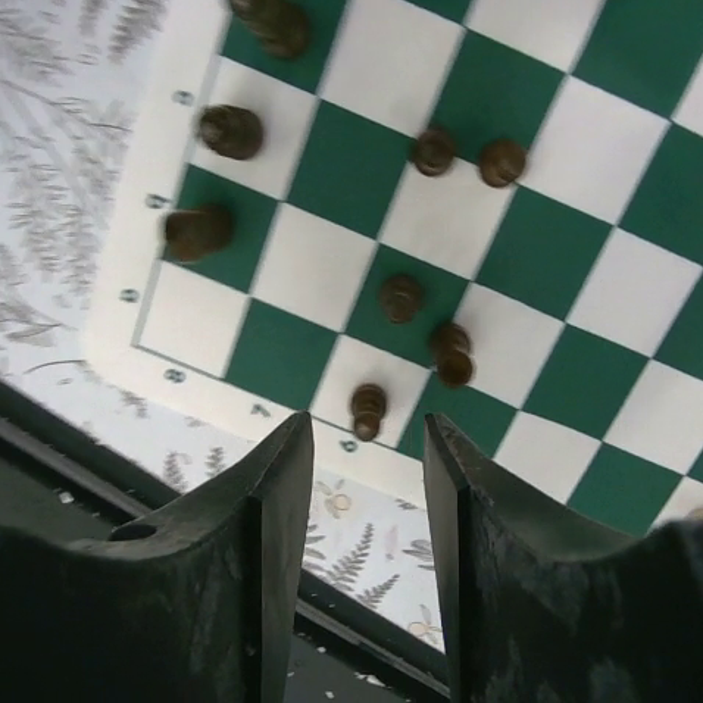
(1) Suppose the dark pawn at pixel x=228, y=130 gets flicked horizontally so it crosses the whole picture before leaving. Does it go right or left?
Solution: Right.
(2) With the camera held level facing south, which way from centre lies the green-and-white checked board at pixel x=637, y=290, east or west?
Solution: West.
(3) If this photo were mirrored left to right, would the part of the green-and-white checked board at pixel x=637, y=290 end up on the right half?
Solution: No.
